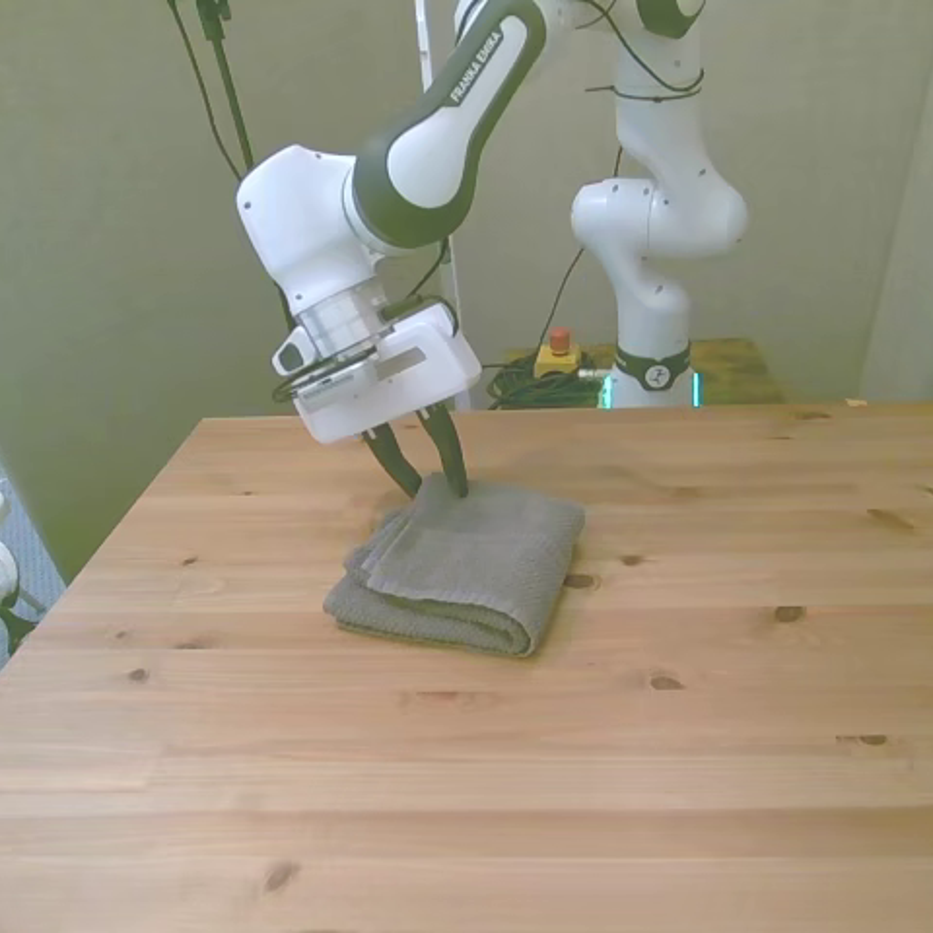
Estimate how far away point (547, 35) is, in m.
0.702
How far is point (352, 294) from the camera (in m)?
0.682
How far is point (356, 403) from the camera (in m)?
0.743
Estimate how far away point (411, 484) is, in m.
0.783
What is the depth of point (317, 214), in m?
0.665
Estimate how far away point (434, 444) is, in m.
0.741
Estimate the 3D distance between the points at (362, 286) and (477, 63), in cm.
21.1
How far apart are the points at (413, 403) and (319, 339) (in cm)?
10.1
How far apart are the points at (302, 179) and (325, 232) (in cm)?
4.7
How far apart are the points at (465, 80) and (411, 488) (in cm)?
37.9
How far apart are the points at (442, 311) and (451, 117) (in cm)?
15.9
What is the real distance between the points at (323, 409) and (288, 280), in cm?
13.5
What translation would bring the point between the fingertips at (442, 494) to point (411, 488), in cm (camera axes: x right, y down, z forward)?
-3.2, -0.6, 0.1
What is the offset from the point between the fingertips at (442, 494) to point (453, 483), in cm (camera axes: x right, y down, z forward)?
1.5, -1.2, -2.7
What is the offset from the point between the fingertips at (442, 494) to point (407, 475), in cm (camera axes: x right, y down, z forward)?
-3.6, -2.0, 0.1
